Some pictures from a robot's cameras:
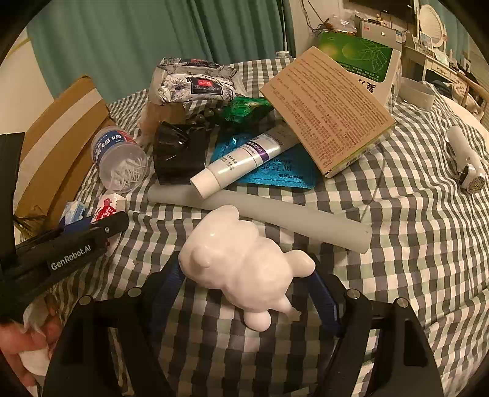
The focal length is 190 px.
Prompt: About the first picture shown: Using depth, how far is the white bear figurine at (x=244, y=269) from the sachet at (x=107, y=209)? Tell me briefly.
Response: Around 14.8 centimeters.

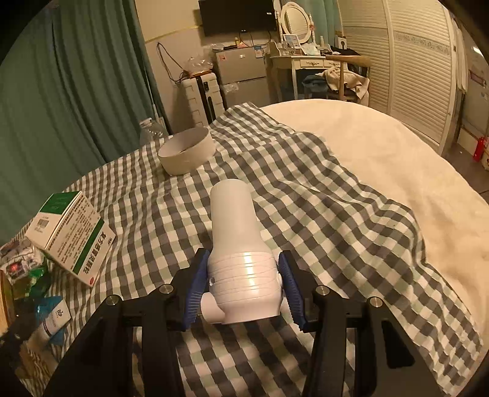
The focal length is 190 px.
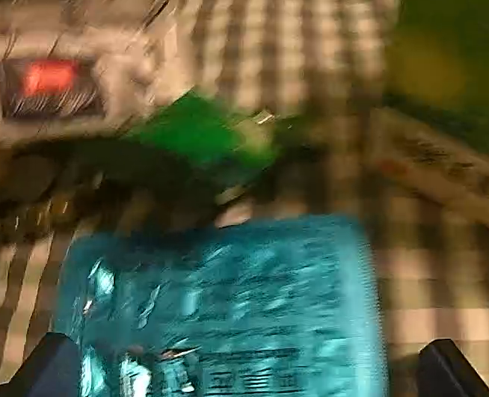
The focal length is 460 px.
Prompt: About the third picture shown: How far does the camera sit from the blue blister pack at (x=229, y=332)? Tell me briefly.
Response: The camera is 11.9 centimeters from the blue blister pack at (x=229, y=332).

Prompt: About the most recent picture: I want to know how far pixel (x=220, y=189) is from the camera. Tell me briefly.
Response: 14.1 centimeters or so.

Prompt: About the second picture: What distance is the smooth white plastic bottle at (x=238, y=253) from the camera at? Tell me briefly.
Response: About 9.1 centimeters.

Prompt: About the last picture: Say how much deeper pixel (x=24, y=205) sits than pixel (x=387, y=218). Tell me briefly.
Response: Something like 2.6 centimeters.

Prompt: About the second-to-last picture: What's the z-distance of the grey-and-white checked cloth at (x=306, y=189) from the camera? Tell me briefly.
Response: 16.9 centimeters, roughly.

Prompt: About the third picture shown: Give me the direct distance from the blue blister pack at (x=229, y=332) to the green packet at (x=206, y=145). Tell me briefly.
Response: Approximately 5.2 centimeters.

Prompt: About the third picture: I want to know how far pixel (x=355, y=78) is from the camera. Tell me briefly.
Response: I'd estimate 18.2 centimeters.

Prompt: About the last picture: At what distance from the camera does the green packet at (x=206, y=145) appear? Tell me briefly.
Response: I'd estimate 13.0 centimeters.

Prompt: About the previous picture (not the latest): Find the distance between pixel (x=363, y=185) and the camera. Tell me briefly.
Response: Pixel (x=363, y=185) sits about 16.1 centimeters away.

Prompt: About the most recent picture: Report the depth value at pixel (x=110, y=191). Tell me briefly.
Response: That's 16.5 centimeters.

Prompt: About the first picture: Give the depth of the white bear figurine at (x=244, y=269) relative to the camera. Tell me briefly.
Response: Roughly 8.5 centimeters.

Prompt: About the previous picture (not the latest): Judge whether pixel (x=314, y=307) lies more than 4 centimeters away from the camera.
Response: yes

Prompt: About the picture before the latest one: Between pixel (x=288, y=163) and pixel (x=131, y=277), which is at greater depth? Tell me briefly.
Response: I think pixel (x=288, y=163).

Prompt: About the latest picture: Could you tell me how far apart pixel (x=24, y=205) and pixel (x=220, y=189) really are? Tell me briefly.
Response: About 8.0 centimeters apart.

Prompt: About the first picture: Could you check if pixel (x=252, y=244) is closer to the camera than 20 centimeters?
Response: yes

